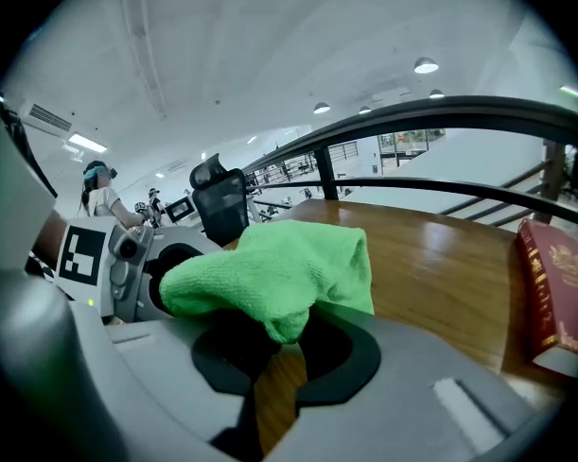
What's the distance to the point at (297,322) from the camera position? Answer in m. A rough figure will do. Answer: roughly 0.07 metres
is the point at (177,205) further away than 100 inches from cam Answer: no
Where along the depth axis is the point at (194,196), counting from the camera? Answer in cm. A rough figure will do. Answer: roughly 99 centimetres
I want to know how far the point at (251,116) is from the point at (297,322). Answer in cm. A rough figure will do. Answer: roughly 521 centimetres
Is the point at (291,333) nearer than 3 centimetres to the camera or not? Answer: no
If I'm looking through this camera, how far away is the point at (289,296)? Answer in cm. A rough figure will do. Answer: roughly 7 centimetres
